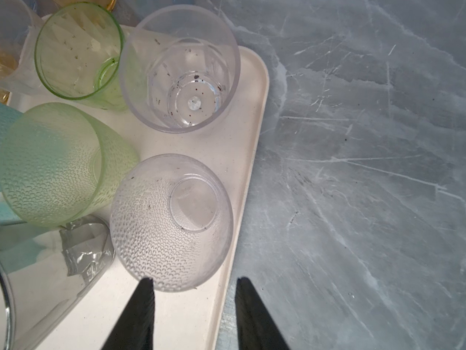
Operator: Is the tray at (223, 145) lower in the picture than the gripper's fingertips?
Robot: No.
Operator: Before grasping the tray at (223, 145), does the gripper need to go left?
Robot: No.
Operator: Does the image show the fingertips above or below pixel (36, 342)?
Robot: Above.
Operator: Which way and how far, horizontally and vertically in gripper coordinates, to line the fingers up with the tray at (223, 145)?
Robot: Right 2.7 cm; down 2.2 cm.
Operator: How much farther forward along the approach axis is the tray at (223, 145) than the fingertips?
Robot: 16.2 cm.
